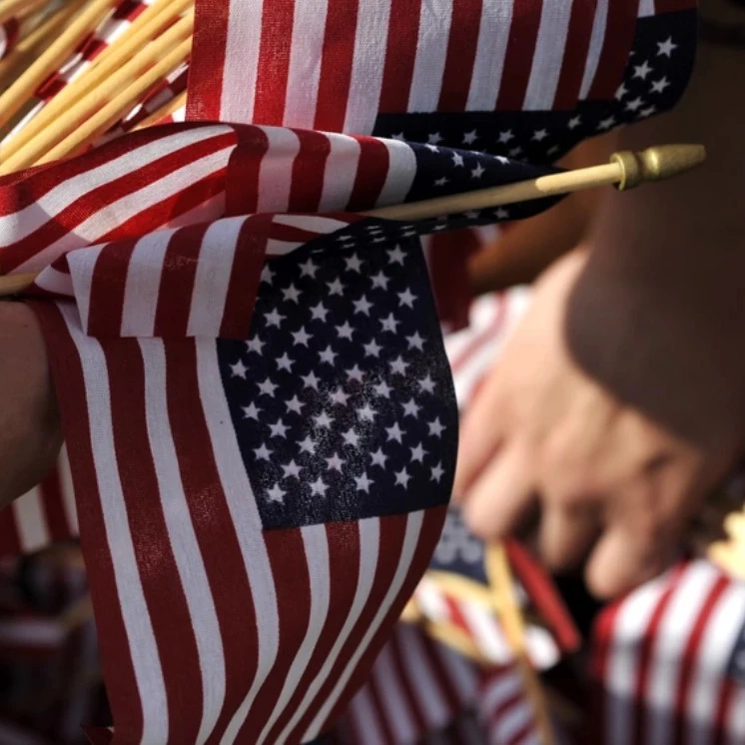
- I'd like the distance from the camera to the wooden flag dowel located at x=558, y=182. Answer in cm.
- 49.7 centimeters
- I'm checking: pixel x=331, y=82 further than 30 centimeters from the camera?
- Yes
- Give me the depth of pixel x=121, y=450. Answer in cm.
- 48.4 centimeters
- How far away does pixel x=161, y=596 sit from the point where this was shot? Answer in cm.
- 47.8 centimeters
